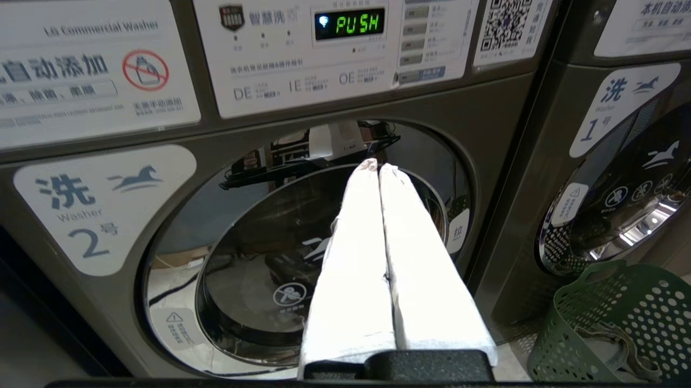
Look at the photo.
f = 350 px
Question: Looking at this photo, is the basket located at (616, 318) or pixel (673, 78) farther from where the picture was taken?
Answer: the basket located at (616, 318)

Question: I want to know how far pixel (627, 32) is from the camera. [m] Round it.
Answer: 0.47 meters

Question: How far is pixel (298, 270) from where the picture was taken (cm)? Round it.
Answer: 53 centimeters

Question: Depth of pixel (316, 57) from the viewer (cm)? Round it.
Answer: 33 centimeters

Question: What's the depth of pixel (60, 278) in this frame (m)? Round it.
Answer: 0.39 meters

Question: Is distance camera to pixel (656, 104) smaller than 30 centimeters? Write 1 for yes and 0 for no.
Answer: 0

